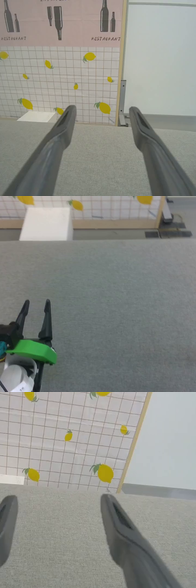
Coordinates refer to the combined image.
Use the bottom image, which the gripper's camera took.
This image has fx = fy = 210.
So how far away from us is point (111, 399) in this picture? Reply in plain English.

It's 89.1 cm away.

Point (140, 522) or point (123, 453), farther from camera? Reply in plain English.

The more distant is point (123, 453).

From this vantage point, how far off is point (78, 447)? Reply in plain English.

Point (78, 447) sits about 95.1 cm away.

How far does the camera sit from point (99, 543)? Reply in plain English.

Estimated at 32.9 cm.

